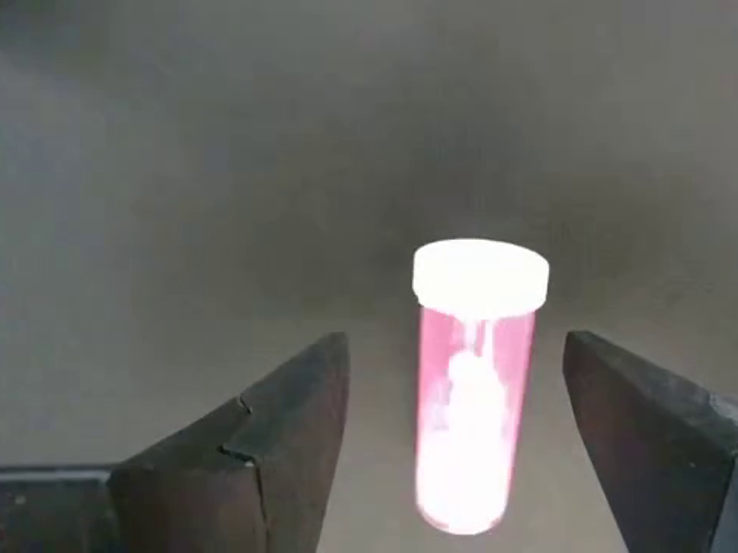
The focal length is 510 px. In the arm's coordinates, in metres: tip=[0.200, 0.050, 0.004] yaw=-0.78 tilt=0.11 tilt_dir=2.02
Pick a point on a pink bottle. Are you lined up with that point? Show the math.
Pink bottle: pixel (477, 320)
Spot straight below the gripper: (469, 363)
Error right in the picture ≈ 0.001 m
Error up in the picture ≈ 0.015 m
Picture right, in the arm's axes = (cos(yaw), sin(yaw)) = (cos(-0.78), sin(-0.78)) = (0.711, -0.703)
Picture up, in the arm's axes = (-sin(yaw), cos(yaw)) = (0.703, 0.711)
Move = error right · picture right + error up · picture up = 0.001 · (0.711, -0.703) + 0.015 · (0.703, 0.711) = (0.011, 0.010) m
Target = tip + move = (0.200, 0.050) + (0.011, 0.010) = (0.211, 0.060) m
Length of the move = √(0.011² + 0.010²) = 0.015 m
Lined up (within 0.02 m)? 0.015 < 0.02, so yes
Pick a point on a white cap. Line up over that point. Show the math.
White cap: pixel (463, 292)
Spot straight below the gripper: (469, 363)
Error right in the picture ≈ -0.001 m
Error up in the picture ≈ 0.020 m
Picture right, in the arm's axes = (cos(yaw), sin(yaw)) = (cos(-0.78), sin(-0.78)) = (0.711, -0.703)
Picture up, in the arm's axes = (-sin(yaw), cos(yaw)) = (0.703, 0.711)
Move = error right · picture right + error up · picture up = -0.001 · (0.711, -0.703) + 0.020 · (0.703, 0.711) = (0.013, 0.015) m
Target = tip + move = (0.200, 0.050) + (0.013, 0.015) = (0.213, 0.065) m
Length of the move = √(0.013² + 0.015²) = 0.01985 m
Lined up before moving (within 0.02 m)? 0.01985 < 0.02, so yes
